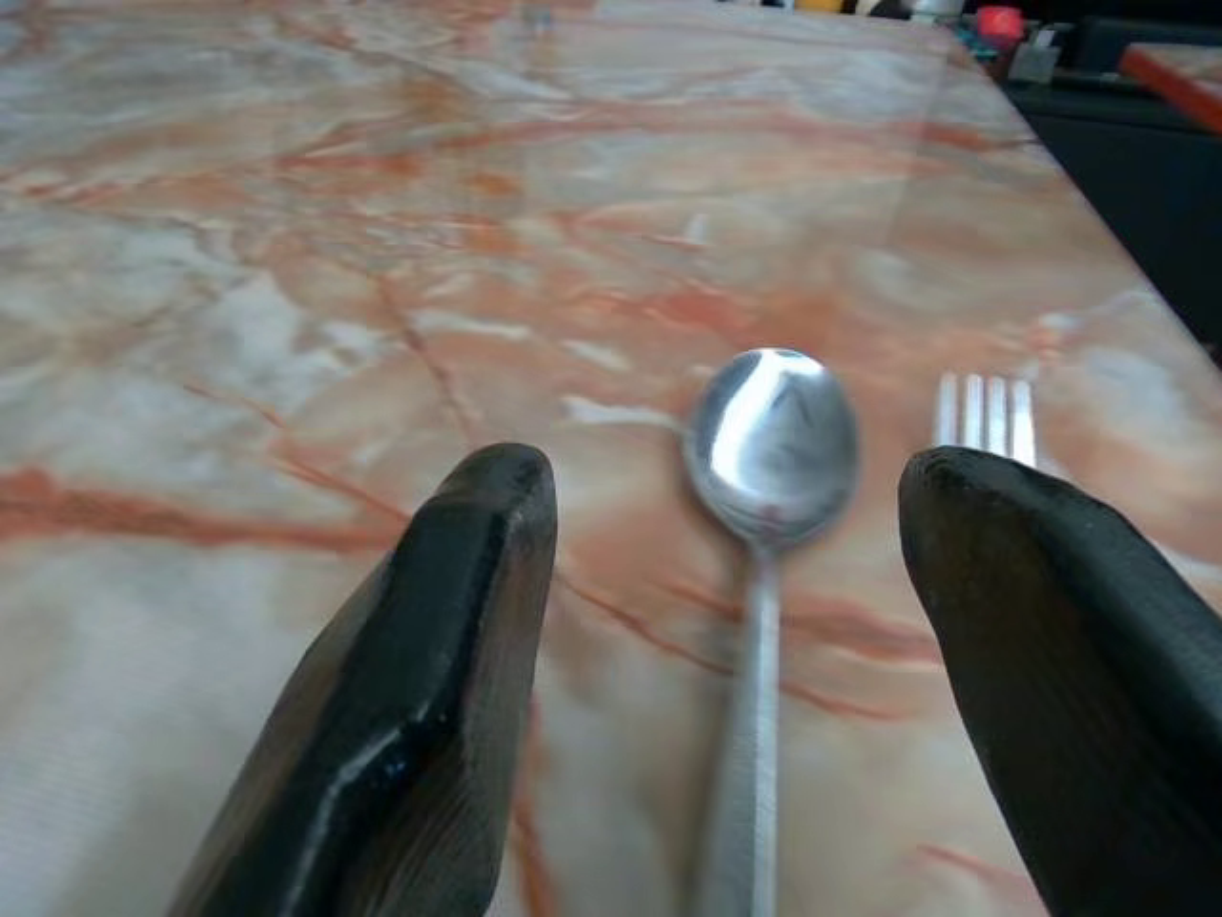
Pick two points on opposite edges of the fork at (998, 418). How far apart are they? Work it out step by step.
Physical span ≈ 2.6 cm
Opposite edges: (937, 411), (1033, 423)
Span in pixels = sqrt((1033 - 937)^2 + (423 - 411)^2) = 97 px
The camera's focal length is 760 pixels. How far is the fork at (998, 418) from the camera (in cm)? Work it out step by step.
Depth = focal length * physical span / span in pixels = 760 * 2.6 / 97 = 20.4 cm
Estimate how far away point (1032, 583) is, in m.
0.072
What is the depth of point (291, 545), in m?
0.155
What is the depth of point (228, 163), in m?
0.319
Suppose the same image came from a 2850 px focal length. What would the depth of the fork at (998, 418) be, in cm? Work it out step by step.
Depth = focal length * physical span / span in pixels = 2850 * 2.6 / 97 = 76.4 cm
